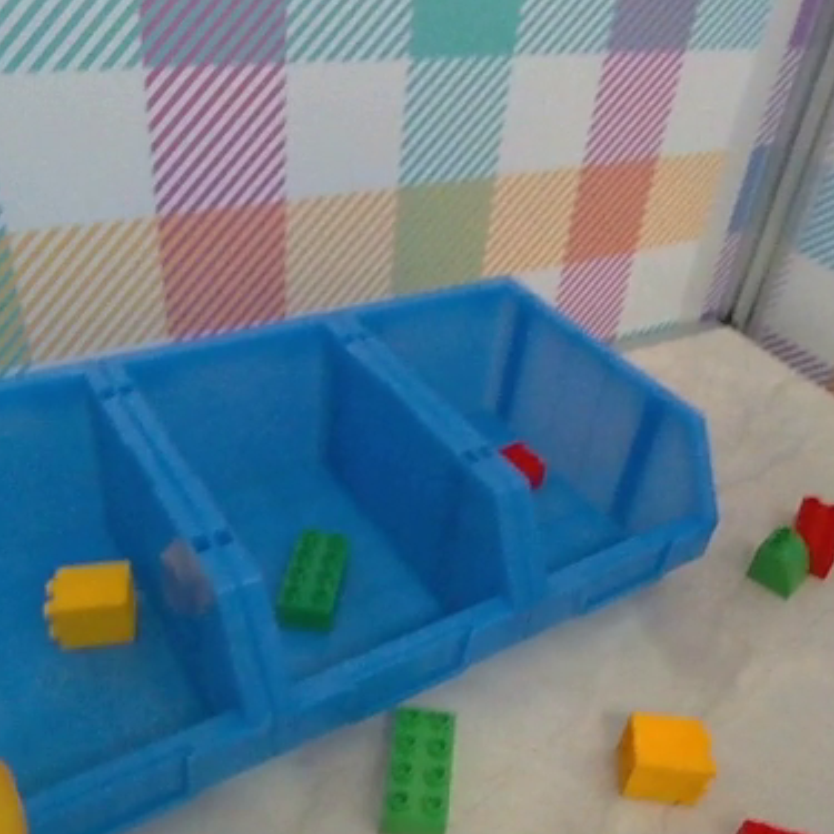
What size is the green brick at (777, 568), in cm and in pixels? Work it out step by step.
Physical span ≈ 4.2 cm
Opposite edges: (767, 588), (798, 534)
Apparent span = √((798 - 767)² + (588 - 534)²) = 62 px
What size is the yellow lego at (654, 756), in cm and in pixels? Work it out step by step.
Physical span ≈ 4.8 cm
Opposite edges: (616, 752), (711, 764)
Apparent span = √((711 - 616)² + (764 - 752)²) = 96 px
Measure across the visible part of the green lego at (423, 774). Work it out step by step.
Physical span ≈ 3.1 cm
Opposite edges: (387, 770), (451, 778)
Apparent span = √((451 - 387)² + (778 - 770)²) = 64 px
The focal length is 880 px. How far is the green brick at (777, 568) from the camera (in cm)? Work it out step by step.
Distance = focal length · physical span / apparent span = 880 · 4.2 / 62 = 59.6 cm
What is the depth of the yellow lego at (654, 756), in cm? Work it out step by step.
Distance = focal length · physical span / apparent span = 880 · 4.8 / 96 = 44.0 cm
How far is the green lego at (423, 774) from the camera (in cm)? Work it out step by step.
Distance = focal length · physical span / apparent span = 880 · 3.1 / 64 = 42.6 cm
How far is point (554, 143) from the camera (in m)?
0.689
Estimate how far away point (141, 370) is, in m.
0.516
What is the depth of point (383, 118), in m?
0.594
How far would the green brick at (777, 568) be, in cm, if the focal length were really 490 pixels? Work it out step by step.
Distance = focal length · physical span / apparent span = 490 · 4.2 / 62 = 33.2 cm
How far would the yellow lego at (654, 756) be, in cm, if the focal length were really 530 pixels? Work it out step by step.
Distance = focal length · physical span / apparent span = 530 · 4.8 / 96 = 26.5 cm
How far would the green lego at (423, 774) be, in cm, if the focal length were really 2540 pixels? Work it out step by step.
Distance = focal length · physical span / apparent span = 2540 · 3.1 / 64 = 123.0 cm
